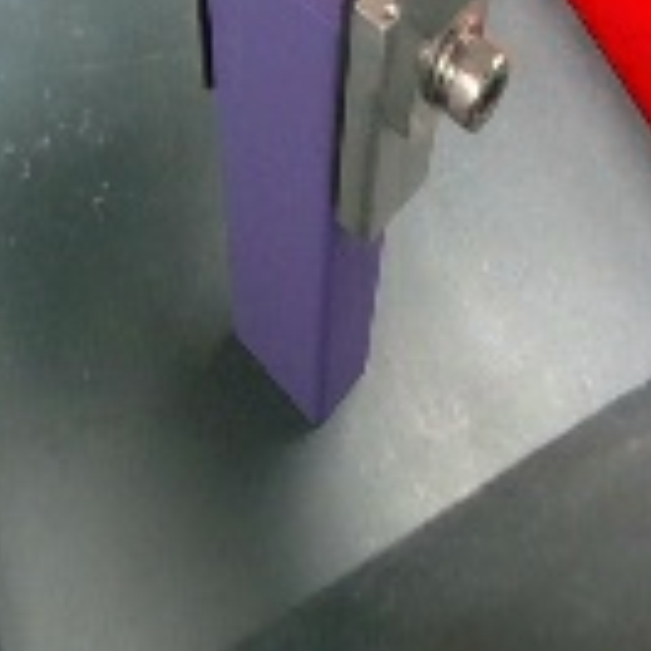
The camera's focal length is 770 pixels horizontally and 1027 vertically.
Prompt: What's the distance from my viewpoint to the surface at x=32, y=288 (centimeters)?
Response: 21.0

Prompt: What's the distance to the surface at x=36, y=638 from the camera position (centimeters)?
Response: 17.5

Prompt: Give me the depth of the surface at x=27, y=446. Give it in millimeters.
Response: 193

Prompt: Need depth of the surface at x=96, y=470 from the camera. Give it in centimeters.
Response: 19.1

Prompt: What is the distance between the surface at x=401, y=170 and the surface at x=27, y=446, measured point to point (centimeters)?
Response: 11.4

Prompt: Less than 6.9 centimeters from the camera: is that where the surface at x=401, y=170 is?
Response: No

